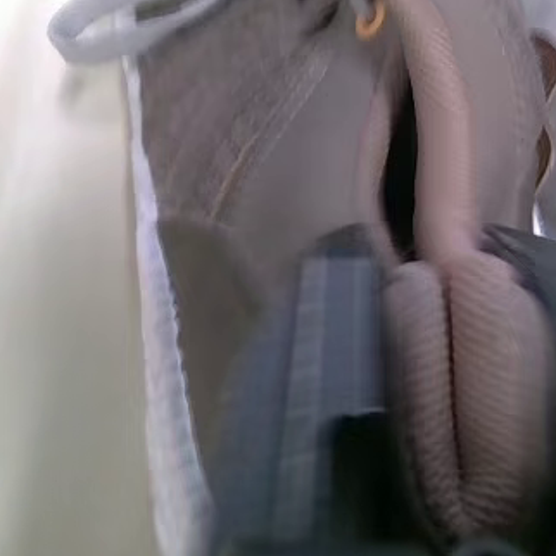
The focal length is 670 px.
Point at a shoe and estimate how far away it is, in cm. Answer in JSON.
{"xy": [339, 75], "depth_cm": 10.8}
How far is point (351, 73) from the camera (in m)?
0.107
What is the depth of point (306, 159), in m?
0.102
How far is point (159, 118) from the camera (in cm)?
13.2
